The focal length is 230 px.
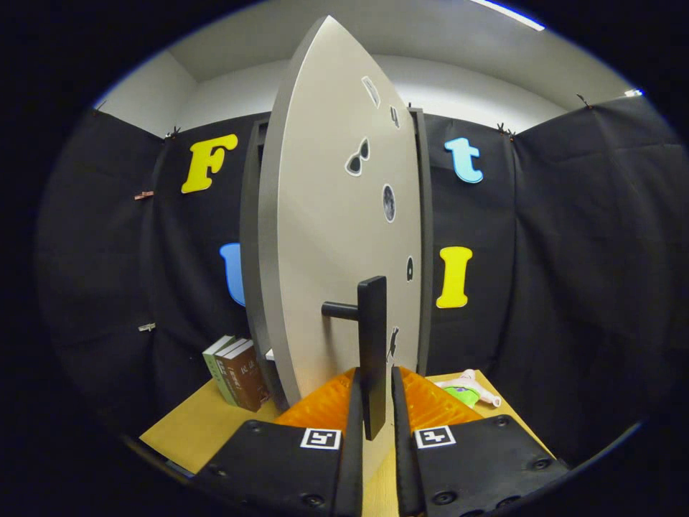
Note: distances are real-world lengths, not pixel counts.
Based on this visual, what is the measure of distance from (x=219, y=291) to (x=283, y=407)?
663mm

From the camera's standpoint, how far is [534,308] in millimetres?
938

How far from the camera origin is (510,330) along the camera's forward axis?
3.483 ft

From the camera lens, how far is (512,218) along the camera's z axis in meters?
1.088

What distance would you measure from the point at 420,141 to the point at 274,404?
0.984 meters

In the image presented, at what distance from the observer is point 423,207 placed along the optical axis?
455 millimetres

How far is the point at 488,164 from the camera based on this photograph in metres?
1.058

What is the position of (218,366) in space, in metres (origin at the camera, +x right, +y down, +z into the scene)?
(-0.410, 0.374, 0.588)

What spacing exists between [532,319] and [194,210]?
6.049 ft

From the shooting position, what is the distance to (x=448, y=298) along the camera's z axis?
112.4 cm

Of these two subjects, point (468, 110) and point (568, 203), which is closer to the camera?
point (568, 203)

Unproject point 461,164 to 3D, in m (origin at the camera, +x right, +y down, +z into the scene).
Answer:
(0.602, -0.590, 1.048)

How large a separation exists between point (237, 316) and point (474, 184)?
1.405 m

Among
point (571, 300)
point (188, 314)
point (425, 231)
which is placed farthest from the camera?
point (188, 314)

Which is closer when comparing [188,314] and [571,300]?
[571,300]

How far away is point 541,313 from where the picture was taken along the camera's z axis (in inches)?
34.46

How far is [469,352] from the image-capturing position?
3.853ft
